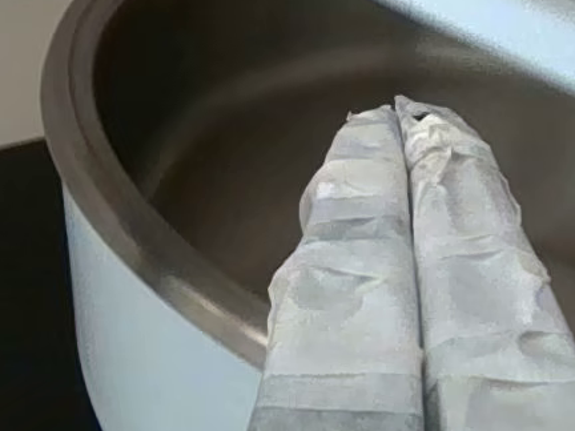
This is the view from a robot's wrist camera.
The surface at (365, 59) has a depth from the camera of 409mm.
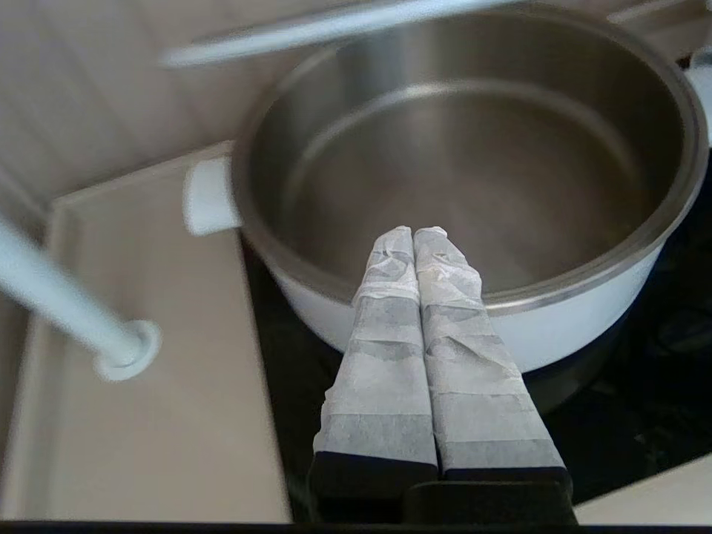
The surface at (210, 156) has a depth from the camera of 545mm.
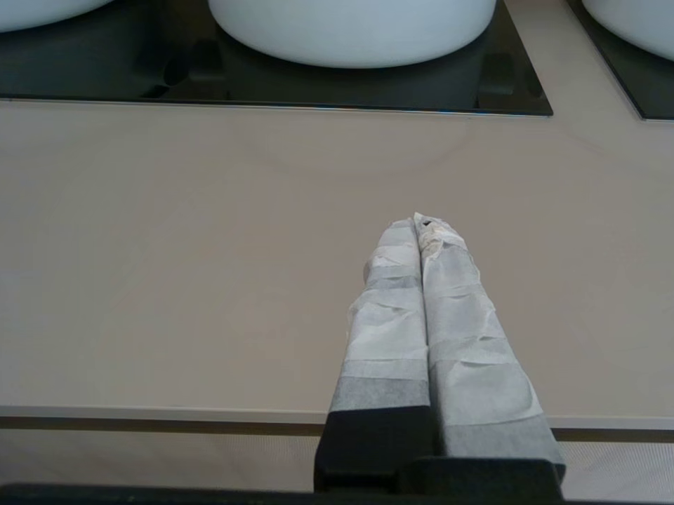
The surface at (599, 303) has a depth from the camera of 254mm.
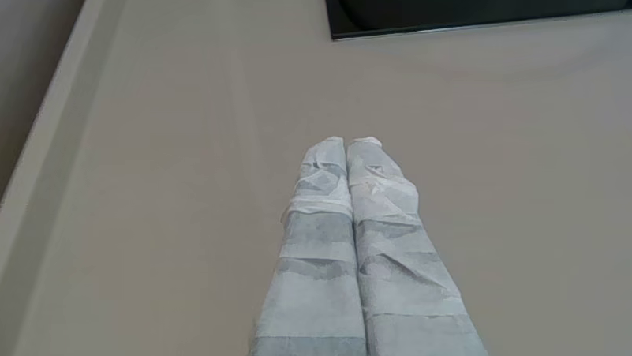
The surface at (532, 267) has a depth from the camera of 266mm.
